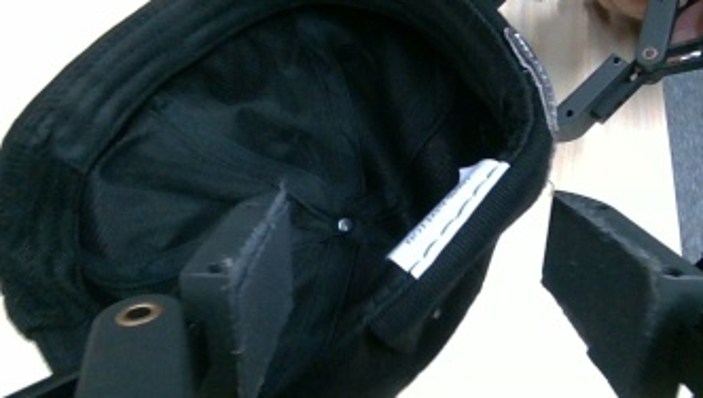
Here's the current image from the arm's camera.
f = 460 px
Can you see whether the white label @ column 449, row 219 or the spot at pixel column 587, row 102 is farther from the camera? The spot at pixel column 587, row 102 is further.
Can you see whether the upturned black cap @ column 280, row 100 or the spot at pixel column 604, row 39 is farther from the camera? The spot at pixel column 604, row 39 is further.
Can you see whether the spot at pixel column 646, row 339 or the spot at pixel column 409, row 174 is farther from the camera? The spot at pixel column 409, row 174 is further.
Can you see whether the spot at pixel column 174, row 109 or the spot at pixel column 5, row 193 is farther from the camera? The spot at pixel column 174, row 109 is further.
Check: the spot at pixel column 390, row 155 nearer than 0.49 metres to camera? yes
